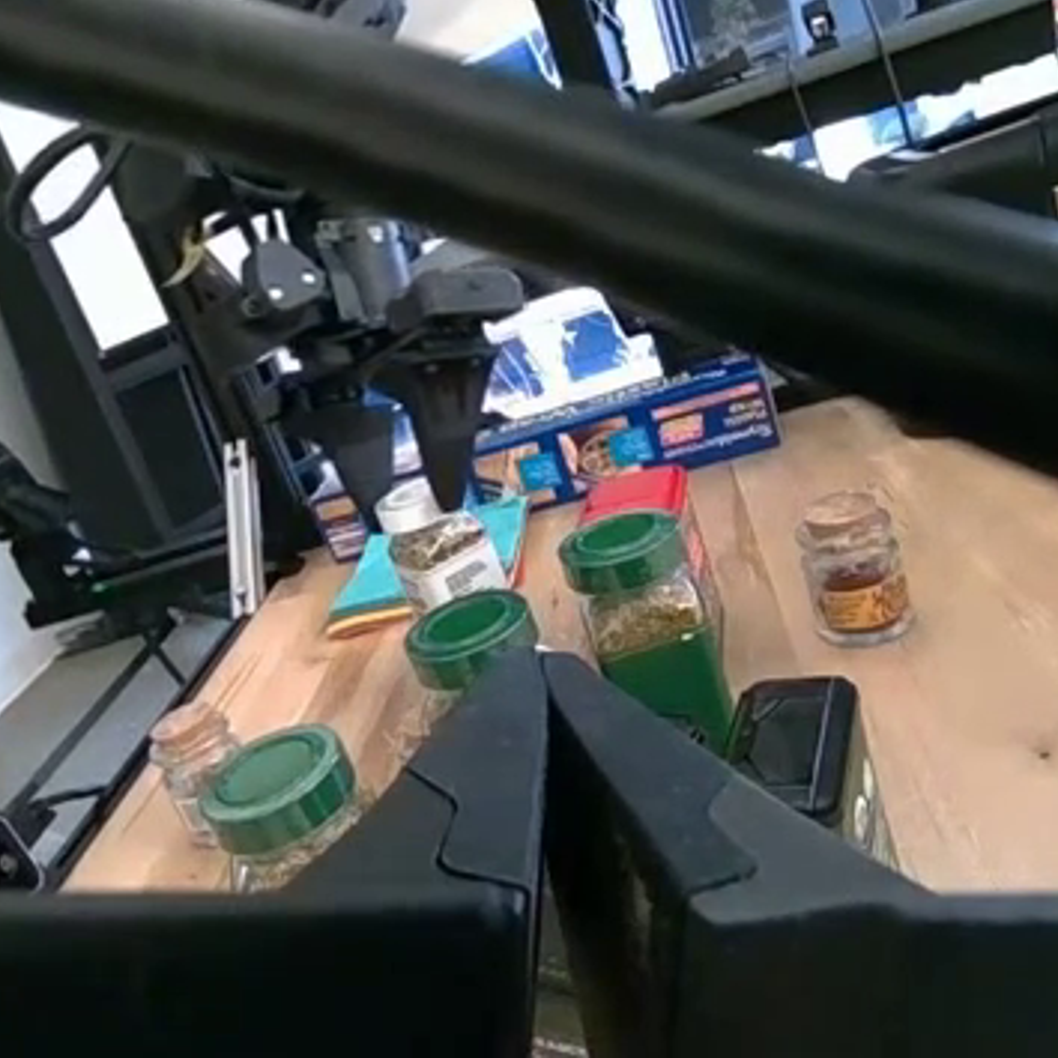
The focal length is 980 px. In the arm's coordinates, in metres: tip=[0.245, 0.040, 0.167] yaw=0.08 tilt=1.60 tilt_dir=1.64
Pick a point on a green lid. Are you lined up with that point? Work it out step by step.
Green lid: pixel (282, 790)
Spot straight below the gripper: below the image
Offset right in the image ~ -0.090 m
Offset up in the image ~ 0.140 m
Image right, in the arm's axes = (cos(yaw), sin(yaw)) = (cos(0.08), sin(0.08)) = (0.997, 0.080)
Image up, in the arm's axes = (-sin(yaw), cos(yaw)) = (-0.080, 0.997)
Move = offset right * image right + offset up * image up = -0.090 * (0.997, 0.080) + 0.140 * (-0.080, 0.997) = (-0.101, 0.132) m
Goal = tip + move = (0.245, 0.040) + (-0.101, 0.132) = (0.144, 0.172) m
Distance to move = sqrt((-0.101)**2 + 0.132**2) = 0.166 m
Lined up (within 0.02 m)? 0.166 >= 0.02, so no
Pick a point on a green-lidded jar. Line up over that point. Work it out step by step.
Green-lidded jar: pixel (626, 551)
Spot straight below the gripper: below the image
Offset right in the image ~ 0.026 m
Offset up in the image ~ 0.217 m
Image right, in the arm's axes = (cos(yaw), sin(yaw)) = (cos(0.08), sin(0.08)) = (0.997, 0.080)
Image up, in the arm's axes = (-sin(yaw), cos(yaw)) = (-0.080, 0.997)
Move = offset right * image right + offset up * image up = 0.026 * (0.997, 0.080) + 0.217 * (-0.080, 0.997) = (0.009, 0.218) m
Goal = tip + move = (0.245, 0.040) + (0.009, 0.218) = (0.254, 0.258) m
Distance to move = sqrt(0.009**2 + 0.218**2) = 0.218 m
Already lined up (within 0.02 m)? 0.218 >= 0.02, so no
